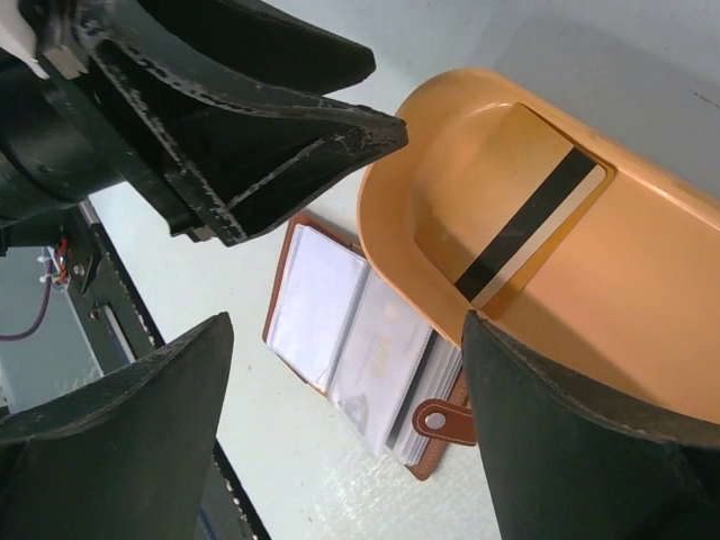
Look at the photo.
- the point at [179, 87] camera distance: 5.4 in
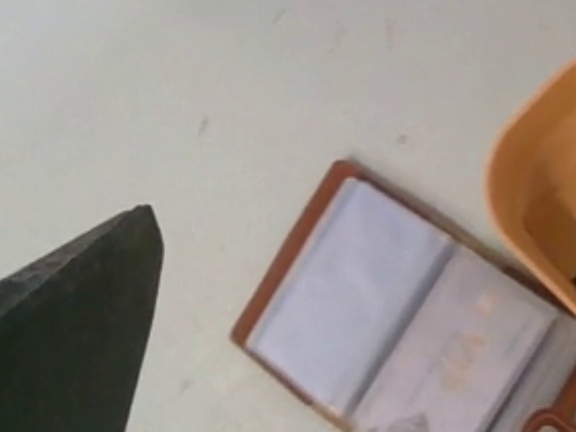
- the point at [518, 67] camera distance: 15.8 in
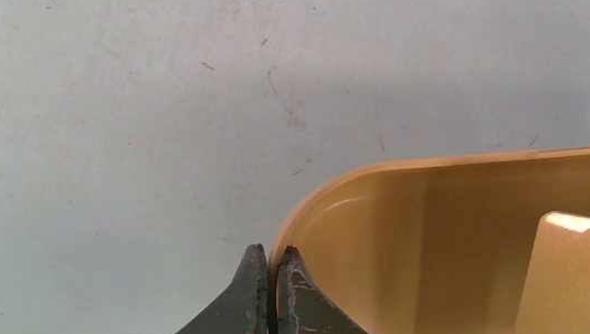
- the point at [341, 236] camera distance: 6.2 in
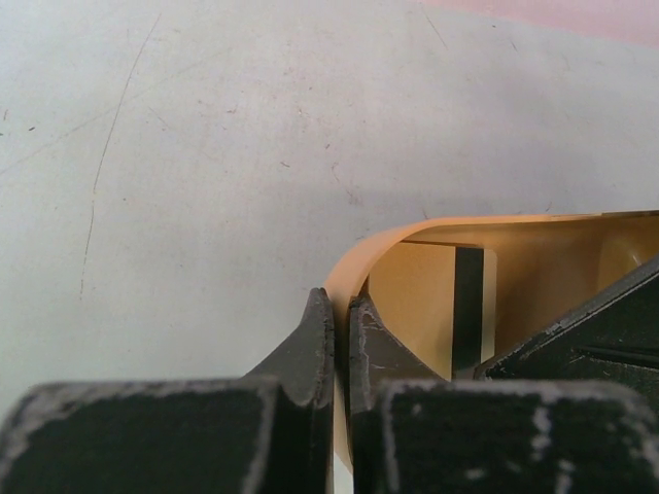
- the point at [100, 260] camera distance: 10.4 in
